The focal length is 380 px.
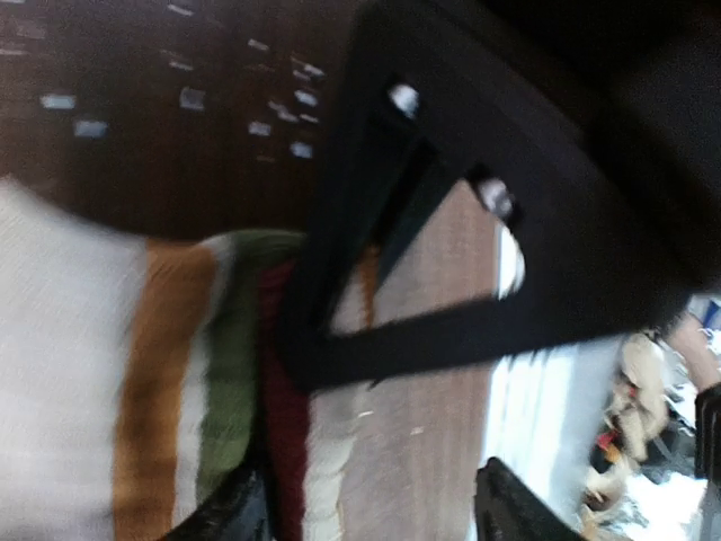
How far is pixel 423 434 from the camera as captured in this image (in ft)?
0.484

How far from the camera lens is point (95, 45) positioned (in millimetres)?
56

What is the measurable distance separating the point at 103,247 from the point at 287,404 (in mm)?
57

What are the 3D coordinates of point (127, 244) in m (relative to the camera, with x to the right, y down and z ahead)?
(-0.051, -0.008, 0.069)

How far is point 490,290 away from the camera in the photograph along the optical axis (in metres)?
0.170

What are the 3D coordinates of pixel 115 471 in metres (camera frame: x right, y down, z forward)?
(-0.060, 0.045, 0.068)

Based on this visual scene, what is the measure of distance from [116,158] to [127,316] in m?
0.034

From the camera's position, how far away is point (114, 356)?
2.65 inches

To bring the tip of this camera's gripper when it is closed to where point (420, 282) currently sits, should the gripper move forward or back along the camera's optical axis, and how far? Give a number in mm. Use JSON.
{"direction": "forward", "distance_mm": 41}

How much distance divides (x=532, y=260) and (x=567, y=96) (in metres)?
0.019

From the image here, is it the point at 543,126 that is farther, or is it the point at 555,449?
the point at 555,449

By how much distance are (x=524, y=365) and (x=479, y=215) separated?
0.332 feet

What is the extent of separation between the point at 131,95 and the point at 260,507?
10.5cm

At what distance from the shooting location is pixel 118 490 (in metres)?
0.068

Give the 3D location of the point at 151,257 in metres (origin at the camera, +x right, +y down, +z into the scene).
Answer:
(-0.047, -0.005, 0.072)

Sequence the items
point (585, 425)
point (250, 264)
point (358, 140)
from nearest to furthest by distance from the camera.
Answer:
point (358, 140) → point (250, 264) → point (585, 425)

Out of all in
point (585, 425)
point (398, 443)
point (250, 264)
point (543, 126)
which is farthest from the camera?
point (585, 425)

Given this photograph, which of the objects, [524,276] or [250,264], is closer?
[524,276]

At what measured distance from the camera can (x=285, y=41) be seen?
0.087 m

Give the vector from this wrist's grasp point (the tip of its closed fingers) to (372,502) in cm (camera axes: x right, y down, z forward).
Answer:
(0.0, 3.3, 3.9)

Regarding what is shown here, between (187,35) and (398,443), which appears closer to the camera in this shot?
(187,35)

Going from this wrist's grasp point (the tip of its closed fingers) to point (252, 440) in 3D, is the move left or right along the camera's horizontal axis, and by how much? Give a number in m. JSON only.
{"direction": "left", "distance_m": 0.031}

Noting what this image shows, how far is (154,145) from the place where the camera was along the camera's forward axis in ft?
0.230

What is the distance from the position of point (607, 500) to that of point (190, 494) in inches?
24.73

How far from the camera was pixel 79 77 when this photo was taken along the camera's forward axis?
0.182 ft

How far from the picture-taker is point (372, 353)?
66 millimetres

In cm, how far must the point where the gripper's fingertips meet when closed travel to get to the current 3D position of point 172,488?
5.3
